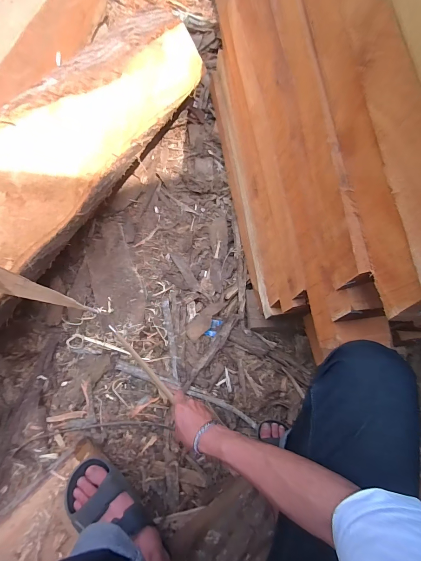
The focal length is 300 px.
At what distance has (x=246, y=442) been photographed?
0.463m

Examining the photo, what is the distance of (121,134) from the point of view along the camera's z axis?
2.833ft

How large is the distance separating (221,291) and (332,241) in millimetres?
542

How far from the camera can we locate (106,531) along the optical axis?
452mm

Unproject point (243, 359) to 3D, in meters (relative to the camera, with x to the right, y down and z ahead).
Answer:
(0.102, 0.243, 0.891)

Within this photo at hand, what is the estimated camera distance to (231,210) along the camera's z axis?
3.483ft

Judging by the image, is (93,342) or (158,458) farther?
(93,342)

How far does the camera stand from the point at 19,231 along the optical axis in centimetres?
69.5

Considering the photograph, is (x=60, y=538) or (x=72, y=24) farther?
(x=72, y=24)

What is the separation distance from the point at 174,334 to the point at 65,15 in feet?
3.840

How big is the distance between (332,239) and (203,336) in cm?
55.9

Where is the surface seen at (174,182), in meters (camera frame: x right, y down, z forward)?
(-0.127, -0.345, 1.088)

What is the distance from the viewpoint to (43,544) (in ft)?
1.802

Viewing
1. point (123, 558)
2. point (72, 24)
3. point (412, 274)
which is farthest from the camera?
point (72, 24)

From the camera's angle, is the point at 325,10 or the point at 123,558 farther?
the point at 325,10

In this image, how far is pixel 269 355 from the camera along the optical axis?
3.005ft

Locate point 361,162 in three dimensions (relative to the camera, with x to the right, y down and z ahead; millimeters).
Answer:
(206, -158, 403)

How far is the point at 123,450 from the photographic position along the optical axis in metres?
0.797

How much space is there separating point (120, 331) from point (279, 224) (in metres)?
0.556

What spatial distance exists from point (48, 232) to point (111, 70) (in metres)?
0.493

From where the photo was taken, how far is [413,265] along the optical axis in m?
0.316

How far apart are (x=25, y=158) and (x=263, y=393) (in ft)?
2.867

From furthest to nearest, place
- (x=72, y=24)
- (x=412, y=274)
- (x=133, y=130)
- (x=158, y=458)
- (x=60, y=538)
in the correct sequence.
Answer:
(x=72, y=24), (x=133, y=130), (x=158, y=458), (x=60, y=538), (x=412, y=274)
